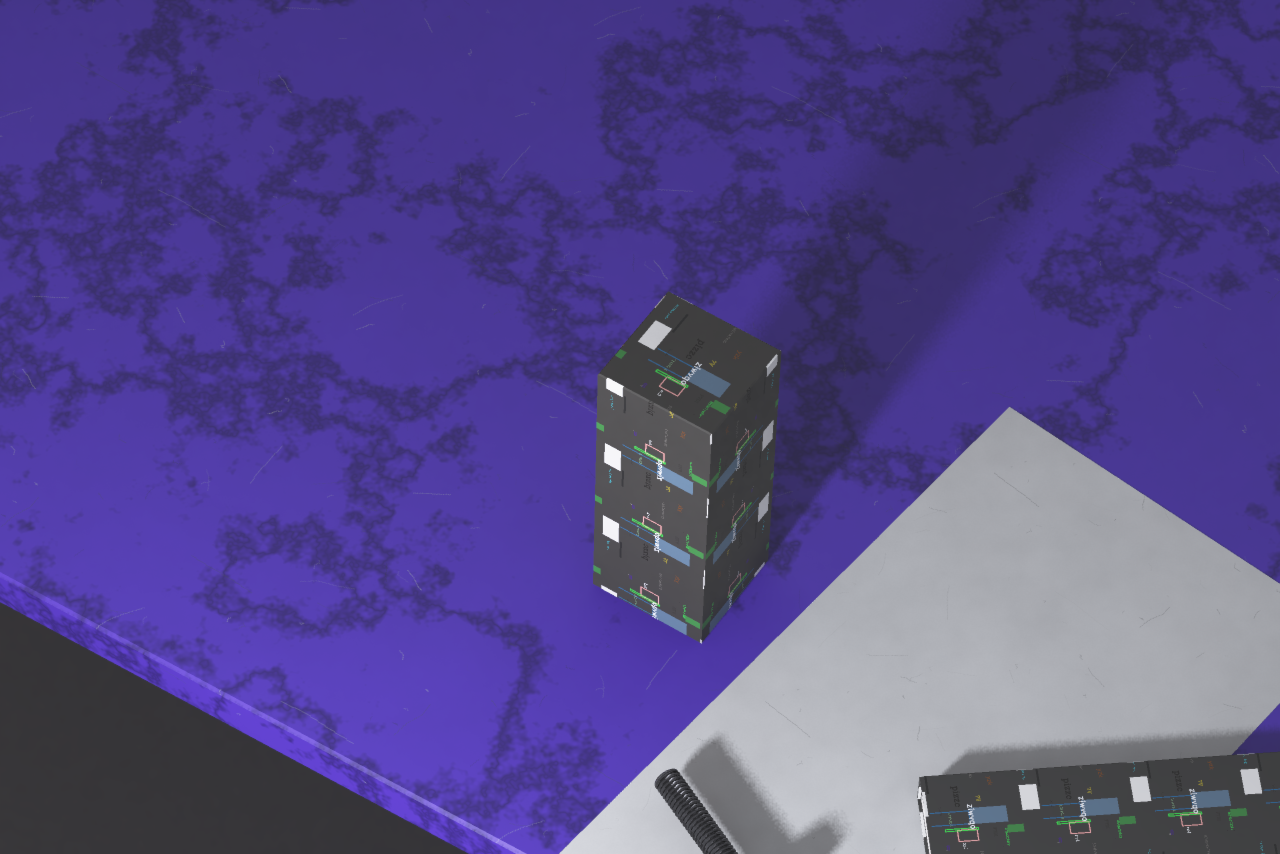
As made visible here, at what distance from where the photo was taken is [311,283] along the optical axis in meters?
3.385

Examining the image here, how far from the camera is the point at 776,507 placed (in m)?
3.293

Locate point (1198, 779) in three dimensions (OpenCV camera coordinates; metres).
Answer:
(0.308, 0.194, 3.159)

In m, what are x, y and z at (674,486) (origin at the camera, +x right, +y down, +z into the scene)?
(0.019, 0.033, 3.134)

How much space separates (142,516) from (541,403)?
9.56 inches

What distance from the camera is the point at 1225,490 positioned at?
330.6 cm

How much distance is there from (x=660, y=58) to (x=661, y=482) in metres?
0.438

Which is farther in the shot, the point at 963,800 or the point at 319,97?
the point at 319,97

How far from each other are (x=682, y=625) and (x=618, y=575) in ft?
0.150

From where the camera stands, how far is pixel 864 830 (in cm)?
316.0

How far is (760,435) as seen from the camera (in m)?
3.150

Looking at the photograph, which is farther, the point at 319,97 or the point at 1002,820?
the point at 319,97

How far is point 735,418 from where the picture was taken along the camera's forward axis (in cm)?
309.9

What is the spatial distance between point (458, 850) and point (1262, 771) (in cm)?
110.7

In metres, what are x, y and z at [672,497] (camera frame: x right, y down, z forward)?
(0.018, 0.039, 3.144)

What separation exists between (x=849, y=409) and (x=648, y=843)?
324 millimetres

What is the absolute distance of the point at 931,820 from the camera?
123.61 inches

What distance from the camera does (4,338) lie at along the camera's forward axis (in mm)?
3355

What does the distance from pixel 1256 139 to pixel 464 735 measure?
644mm

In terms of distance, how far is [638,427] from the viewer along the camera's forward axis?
122.60 inches
